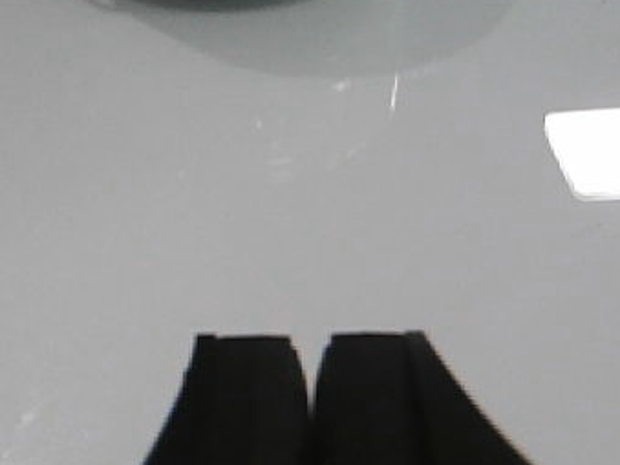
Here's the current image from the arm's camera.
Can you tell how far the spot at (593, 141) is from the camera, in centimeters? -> 47.8
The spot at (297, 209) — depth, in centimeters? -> 43.9
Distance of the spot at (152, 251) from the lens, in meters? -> 0.422
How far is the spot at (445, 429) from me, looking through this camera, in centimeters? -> 9.5
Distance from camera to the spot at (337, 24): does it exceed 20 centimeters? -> yes
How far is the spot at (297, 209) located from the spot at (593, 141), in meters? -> 0.166
